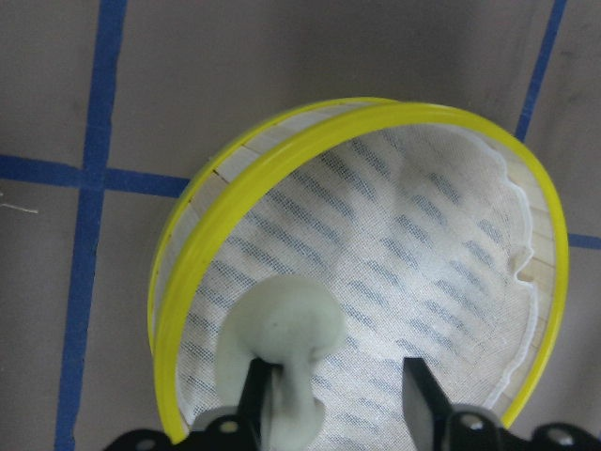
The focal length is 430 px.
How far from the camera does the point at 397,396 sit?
0.260 m

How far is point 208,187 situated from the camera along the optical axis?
0.594 feet

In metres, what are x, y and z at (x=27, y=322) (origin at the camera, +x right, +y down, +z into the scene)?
(-0.128, 0.045, 0.200)

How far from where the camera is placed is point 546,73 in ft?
0.907

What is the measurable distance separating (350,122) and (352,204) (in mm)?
59

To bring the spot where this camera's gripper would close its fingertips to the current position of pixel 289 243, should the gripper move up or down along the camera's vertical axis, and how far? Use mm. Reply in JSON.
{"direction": "up", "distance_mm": 49}

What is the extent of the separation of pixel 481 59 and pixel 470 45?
0.48 inches

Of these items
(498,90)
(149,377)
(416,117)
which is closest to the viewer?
(416,117)

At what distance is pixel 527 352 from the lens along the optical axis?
10.13 inches

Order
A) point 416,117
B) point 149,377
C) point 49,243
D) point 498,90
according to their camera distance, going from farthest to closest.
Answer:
point 498,90 > point 149,377 > point 49,243 > point 416,117

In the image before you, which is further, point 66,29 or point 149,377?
point 149,377

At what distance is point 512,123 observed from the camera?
10.90 inches

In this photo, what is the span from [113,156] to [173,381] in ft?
0.331

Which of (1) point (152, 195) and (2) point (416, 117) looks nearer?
(2) point (416, 117)

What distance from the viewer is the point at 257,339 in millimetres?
164

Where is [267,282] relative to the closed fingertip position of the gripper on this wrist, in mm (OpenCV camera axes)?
(-28, -34, 22)

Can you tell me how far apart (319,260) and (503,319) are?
0.129 meters

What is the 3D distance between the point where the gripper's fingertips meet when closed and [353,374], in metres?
0.092

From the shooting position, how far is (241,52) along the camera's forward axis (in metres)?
0.202

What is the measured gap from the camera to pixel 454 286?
253mm

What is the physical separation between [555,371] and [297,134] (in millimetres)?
345

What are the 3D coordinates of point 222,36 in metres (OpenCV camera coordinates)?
(-0.038, -0.086, 0.197)

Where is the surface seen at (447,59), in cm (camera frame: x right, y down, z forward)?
(8.1, -9.3, 24.6)

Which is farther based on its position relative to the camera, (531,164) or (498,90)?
(498,90)

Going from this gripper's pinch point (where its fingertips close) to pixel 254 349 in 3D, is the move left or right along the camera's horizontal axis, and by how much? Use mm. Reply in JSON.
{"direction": "left", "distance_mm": 31}

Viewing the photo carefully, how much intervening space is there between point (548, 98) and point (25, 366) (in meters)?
0.337

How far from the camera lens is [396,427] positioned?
0.870ft
